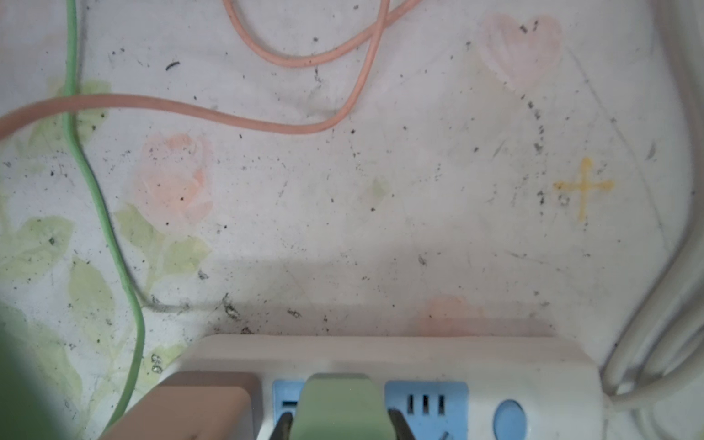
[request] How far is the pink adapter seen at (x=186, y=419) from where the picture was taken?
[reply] 3.7 inches.
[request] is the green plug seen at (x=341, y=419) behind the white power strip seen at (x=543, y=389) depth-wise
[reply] No.
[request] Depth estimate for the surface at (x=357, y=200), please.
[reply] 6.0 inches.
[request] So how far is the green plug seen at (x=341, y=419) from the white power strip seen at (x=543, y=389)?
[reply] 3.7 inches.
